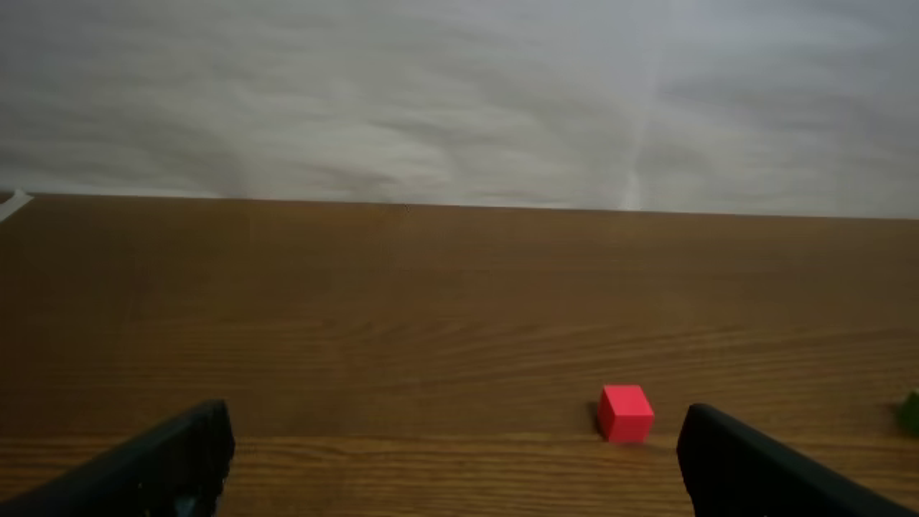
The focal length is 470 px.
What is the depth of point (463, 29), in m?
0.540
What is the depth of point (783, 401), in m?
0.347
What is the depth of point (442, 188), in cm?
64.1
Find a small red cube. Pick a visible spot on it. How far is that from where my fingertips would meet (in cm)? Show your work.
Where the fingertips would meet: at (450, 432), depth ≈ 9.6 cm
Small red cube: at (623, 414), depth ≈ 29.9 cm
Ahead = object depth − fingertip depth = 29.9 − 9.6 = 20.3 cm
Right of the fingertips ≈ 11.2 cm
Down from the fingertips ≈ 6.4 cm
Distance = √(ahead² + right² + down²) = √(20.3² + 11.2² + 6.4²) = 24.1 cm
